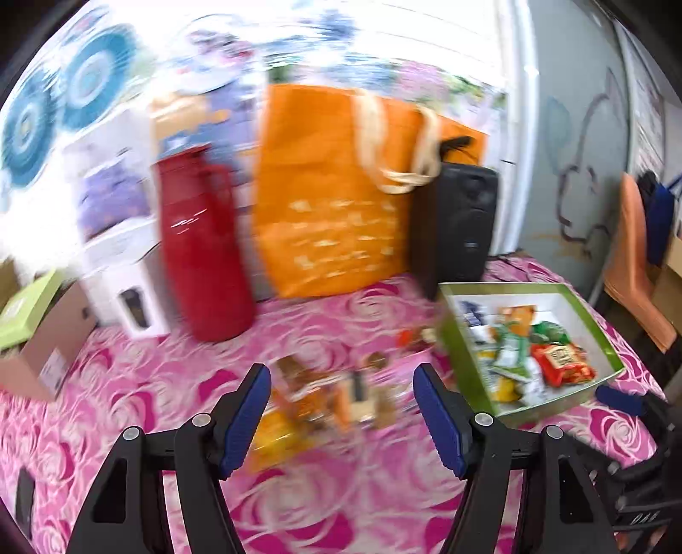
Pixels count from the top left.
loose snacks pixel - x=324, y=405
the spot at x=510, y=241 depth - 21.1 inches.
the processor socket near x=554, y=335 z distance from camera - Not in this picture.
